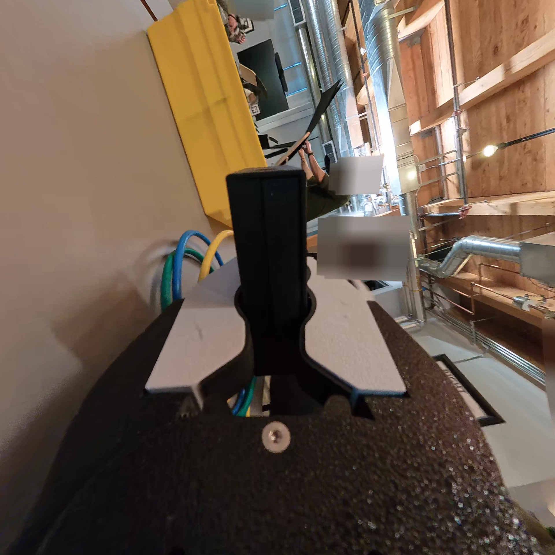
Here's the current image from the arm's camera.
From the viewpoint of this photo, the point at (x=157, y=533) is 38 mm away.
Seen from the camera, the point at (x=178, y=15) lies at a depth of 306 mm.
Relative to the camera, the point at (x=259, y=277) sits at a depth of 84 mm.
